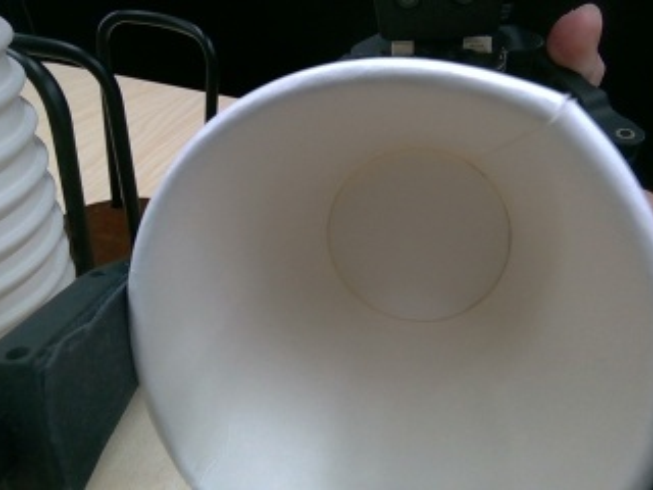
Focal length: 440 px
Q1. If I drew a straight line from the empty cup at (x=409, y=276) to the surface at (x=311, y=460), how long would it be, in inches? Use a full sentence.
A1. A string stretched from the empty cup at (x=409, y=276) to the surface at (x=311, y=460) would measure 1.7 inches.

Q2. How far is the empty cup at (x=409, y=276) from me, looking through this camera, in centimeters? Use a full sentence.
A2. In this image, the depth of the empty cup at (x=409, y=276) is roughly 10.0 centimeters.

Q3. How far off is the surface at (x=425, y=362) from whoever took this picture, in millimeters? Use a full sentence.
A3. In camera coordinates, the surface at (x=425, y=362) has a depth of 92 millimeters.

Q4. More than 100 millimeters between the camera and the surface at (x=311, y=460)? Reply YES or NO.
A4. NO

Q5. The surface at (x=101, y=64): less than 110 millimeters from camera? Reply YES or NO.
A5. NO

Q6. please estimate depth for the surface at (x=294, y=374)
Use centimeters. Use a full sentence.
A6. In this image, the depth of the surface at (x=294, y=374) is roughly 8.8 centimeters.

